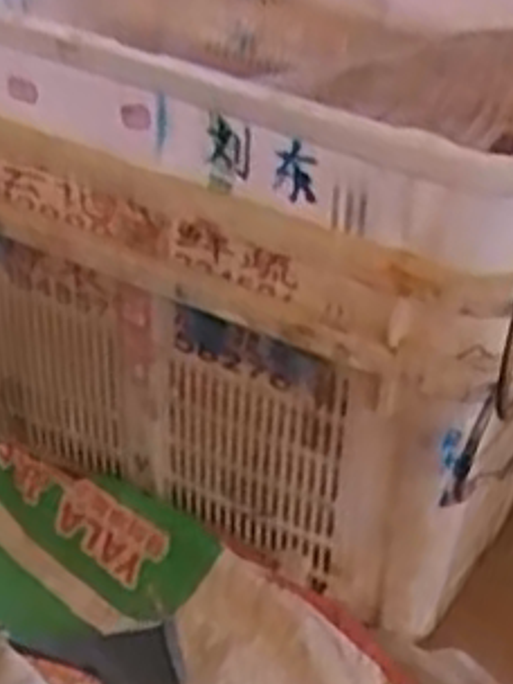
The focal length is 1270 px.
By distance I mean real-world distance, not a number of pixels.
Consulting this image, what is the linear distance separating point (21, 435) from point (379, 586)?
1.282ft

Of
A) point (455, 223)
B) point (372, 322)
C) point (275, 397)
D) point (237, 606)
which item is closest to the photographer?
point (455, 223)

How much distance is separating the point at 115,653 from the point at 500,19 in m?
0.69

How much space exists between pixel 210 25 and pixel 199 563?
55.6 centimetres

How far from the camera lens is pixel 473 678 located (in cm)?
113.1

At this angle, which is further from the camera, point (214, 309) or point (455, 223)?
point (214, 309)

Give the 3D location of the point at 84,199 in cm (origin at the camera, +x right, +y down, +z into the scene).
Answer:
(-13.6, -11.1, 103.2)

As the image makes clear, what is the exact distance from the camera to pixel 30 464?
1268mm

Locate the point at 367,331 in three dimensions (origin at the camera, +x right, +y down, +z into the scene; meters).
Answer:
(0.084, -0.007, 0.960)

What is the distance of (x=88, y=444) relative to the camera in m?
1.21

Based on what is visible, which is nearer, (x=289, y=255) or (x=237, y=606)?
(x=289, y=255)

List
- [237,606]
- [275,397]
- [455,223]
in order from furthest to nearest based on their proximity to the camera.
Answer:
[237,606]
[275,397]
[455,223]

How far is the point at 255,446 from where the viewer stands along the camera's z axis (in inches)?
43.57

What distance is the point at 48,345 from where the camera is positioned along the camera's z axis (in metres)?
1.17

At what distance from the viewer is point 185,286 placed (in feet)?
3.30

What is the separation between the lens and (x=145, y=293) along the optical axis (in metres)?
1.06

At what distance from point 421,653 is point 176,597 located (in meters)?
0.23

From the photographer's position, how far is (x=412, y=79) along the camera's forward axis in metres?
1.18

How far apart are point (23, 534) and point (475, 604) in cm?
46.5

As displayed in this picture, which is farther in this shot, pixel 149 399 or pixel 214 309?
pixel 149 399

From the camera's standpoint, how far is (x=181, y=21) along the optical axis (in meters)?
1.37

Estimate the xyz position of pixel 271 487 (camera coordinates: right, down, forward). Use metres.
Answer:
(0.013, 0.129, 1.125)

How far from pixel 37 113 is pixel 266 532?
0.42 metres
